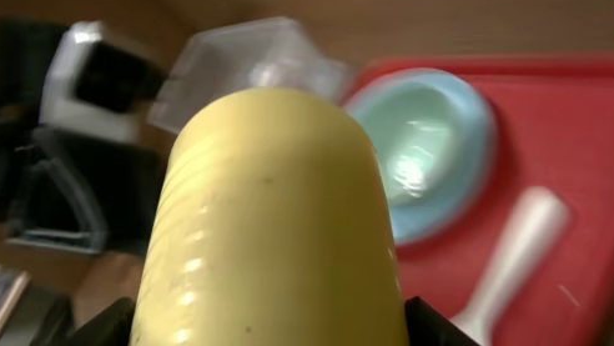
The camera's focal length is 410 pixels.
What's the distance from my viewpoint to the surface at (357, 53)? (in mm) 544 millimetres
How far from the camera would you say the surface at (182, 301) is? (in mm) 73 millimetres
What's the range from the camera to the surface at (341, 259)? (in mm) 80 millimetres
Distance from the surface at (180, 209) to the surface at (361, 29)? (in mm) 528 millimetres
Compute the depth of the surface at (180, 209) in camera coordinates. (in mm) 88 millimetres
